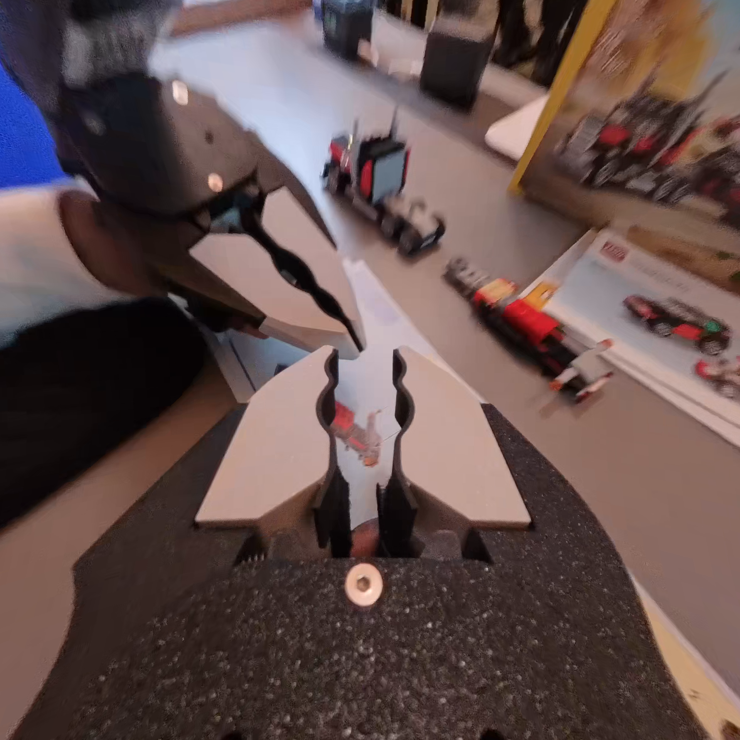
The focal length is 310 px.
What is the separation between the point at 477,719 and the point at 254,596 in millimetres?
34

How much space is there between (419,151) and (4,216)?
0.35 meters

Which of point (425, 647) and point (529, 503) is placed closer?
point (425, 647)

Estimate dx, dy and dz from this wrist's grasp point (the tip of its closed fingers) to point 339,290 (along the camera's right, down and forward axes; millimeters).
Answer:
(-14, -34, 19)

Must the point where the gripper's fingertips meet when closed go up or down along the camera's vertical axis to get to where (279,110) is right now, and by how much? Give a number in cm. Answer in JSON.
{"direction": "up", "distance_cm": 30.4}

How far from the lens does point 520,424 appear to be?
199mm

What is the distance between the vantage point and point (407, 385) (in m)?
0.10

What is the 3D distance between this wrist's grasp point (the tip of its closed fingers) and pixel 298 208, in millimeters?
85

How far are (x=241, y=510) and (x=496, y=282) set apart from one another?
229 mm

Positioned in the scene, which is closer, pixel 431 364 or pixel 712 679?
pixel 431 364

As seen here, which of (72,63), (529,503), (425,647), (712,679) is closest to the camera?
(425,647)

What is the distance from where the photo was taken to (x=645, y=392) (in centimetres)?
21.4

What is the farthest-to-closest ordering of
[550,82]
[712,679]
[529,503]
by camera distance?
1. [550,82]
2. [712,679]
3. [529,503]

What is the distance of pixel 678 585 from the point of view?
0.526 feet

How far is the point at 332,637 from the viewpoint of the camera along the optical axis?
0.145ft

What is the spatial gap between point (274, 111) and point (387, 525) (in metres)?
0.46

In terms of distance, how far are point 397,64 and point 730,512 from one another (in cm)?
59.6

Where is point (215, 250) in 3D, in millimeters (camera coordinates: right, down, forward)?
(-68, -52, 136)

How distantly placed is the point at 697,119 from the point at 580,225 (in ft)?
0.31

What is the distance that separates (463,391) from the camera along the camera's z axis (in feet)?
0.33

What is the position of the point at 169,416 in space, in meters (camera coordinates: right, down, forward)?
(-0.124, 0.029, 0.192)

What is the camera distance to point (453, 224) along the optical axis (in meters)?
0.29

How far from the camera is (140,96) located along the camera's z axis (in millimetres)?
126

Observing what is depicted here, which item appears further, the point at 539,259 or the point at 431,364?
the point at 539,259

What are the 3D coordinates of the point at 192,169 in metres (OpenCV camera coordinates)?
(-0.076, -0.086, 0.133)

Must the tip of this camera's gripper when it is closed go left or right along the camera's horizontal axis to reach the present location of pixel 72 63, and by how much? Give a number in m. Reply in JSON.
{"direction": "left", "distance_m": 0.096}

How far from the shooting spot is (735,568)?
6.49 inches
